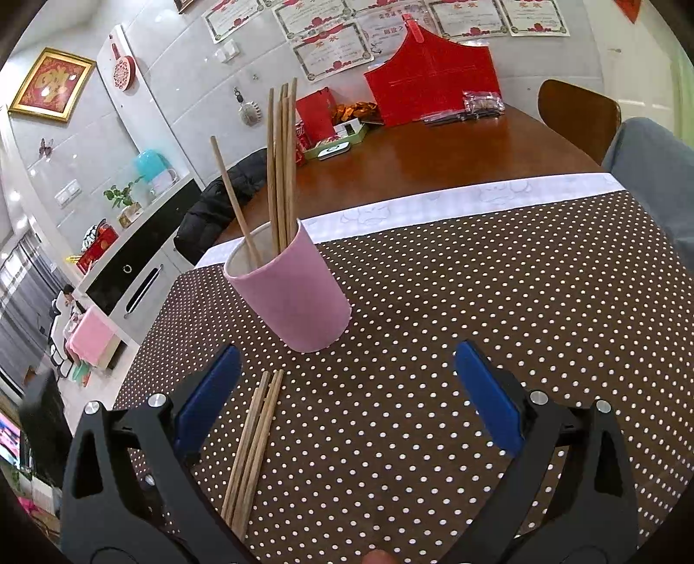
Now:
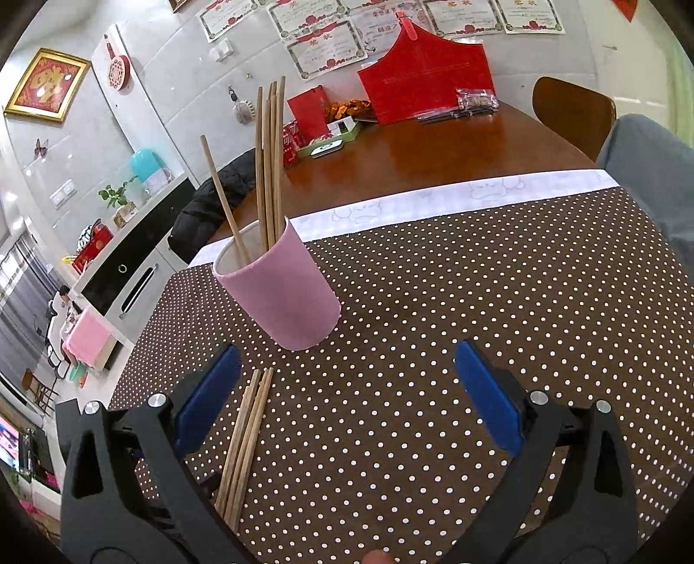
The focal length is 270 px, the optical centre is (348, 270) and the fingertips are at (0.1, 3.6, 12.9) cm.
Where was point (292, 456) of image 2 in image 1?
[303, 458]
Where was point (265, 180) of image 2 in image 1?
[277, 181]
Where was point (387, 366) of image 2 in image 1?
[399, 368]
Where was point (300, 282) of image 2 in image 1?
[311, 284]
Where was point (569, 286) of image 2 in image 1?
[576, 289]
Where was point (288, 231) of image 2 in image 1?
[300, 233]
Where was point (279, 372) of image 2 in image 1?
[289, 374]
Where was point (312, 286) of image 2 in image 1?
[323, 288]
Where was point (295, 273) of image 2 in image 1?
[306, 276]
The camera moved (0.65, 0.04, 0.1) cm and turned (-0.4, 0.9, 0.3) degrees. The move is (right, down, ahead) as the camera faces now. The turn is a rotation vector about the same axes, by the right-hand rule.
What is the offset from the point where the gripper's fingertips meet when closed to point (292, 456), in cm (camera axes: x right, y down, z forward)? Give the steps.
Match in image 1: (303, 458)
Lens distortion: too large to triangulate
Depth ≈ 17.0 cm
Right of the camera ≈ -4.4 cm
Down from the camera ≈ 14.5 cm
From the fingertips = (right, down, depth) - fingertips = (-4.4, 14.5, 17.0) - (0.1, 3.6, 12.9) = (-4.5, 10.9, 4.1) cm
Between the fingers? no
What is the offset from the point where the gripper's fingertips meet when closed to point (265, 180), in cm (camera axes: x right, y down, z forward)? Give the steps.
Match in image 1: (277, 181)
Lens distortion: small
With the camera's turn undone = (277, 181) rotated by (0.4, -0.9, -0.3) degrees = (272, 179)
Disparity in x = 272 - 265 = 7 px, too small to triangulate
Depth ≈ 21.6 cm
Right of the camera ≈ -7.2 cm
Down from the camera ≈ -7.8 cm
From the fingertips = (right, down, depth) - fingertips = (-7.2, -7.8, 21.6) - (0.1, 3.6, 12.9) = (-7.3, -11.4, 8.7) cm
Between the fingers? no
